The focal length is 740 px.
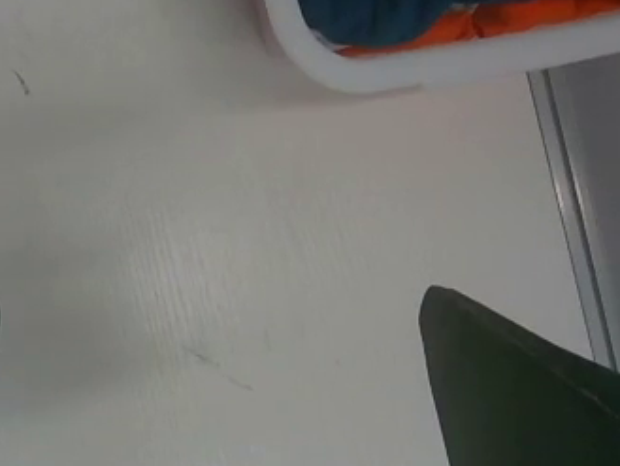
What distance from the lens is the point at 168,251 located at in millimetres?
379

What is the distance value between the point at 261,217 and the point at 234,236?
1.8 cm

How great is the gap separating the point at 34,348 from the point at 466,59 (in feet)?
0.800

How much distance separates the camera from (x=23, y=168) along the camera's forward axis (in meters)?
0.353

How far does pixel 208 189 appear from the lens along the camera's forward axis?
38.9 centimetres

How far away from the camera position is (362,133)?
1.391 feet

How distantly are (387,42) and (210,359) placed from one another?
0.181m

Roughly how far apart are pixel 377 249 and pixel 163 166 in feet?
0.427

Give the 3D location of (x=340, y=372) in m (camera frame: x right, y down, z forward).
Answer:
(0.015, 0.077, 0.411)

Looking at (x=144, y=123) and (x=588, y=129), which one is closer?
(x=144, y=123)

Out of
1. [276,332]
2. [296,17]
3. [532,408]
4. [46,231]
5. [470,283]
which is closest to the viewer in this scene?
[532,408]

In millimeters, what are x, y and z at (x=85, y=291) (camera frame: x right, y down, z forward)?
(-114, 30, 362)

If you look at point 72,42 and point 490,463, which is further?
point 72,42

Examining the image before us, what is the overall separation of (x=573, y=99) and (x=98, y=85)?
11.75 inches

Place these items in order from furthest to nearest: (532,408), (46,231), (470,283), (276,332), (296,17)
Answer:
(470,283) → (276,332) → (46,231) → (296,17) → (532,408)

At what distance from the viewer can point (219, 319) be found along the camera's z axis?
387 mm

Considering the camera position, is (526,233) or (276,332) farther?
(526,233)

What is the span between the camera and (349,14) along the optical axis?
0.316 m

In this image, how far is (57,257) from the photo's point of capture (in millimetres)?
357

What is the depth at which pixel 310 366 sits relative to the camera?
405 millimetres

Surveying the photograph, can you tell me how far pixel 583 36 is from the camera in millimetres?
352

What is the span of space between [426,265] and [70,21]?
238mm

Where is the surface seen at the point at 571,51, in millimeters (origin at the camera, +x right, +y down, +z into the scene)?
(117, -82, 350)
